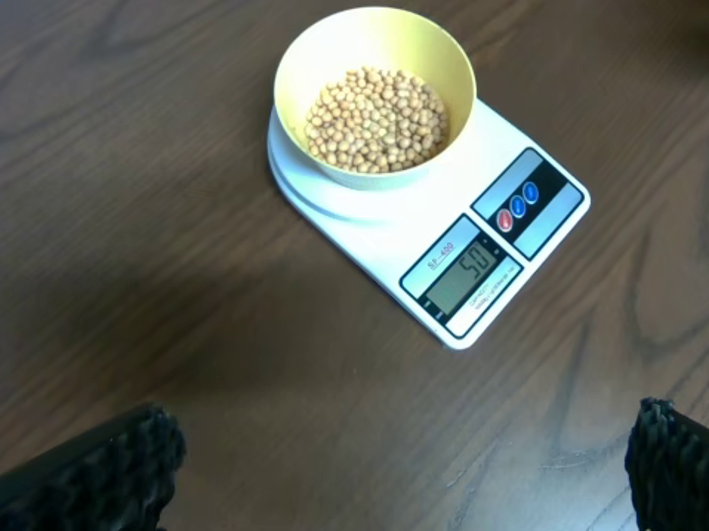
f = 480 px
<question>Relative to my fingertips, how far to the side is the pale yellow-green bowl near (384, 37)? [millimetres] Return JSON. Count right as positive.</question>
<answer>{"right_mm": -16}</answer>
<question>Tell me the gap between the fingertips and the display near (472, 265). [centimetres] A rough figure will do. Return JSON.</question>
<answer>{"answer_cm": 23}</answer>
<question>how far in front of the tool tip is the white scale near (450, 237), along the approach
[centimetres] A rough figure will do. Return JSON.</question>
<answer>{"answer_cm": 22}</answer>
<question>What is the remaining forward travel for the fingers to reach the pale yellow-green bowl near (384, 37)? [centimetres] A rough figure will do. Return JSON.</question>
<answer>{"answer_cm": 28}</answer>
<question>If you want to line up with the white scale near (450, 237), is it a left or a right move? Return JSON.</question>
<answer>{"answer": "right"}</answer>
